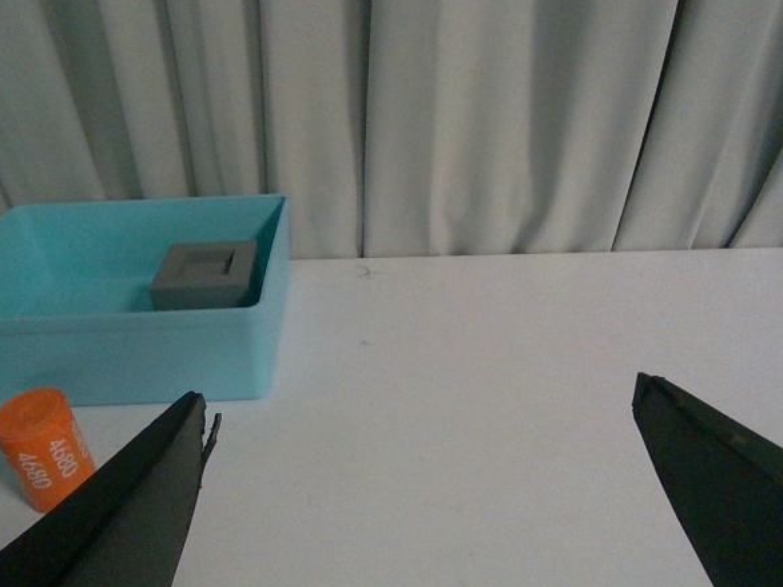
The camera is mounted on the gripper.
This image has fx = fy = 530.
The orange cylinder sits 35 cm from the camera.
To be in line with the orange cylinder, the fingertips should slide 22 cm to the left.
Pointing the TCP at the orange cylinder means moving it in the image down.
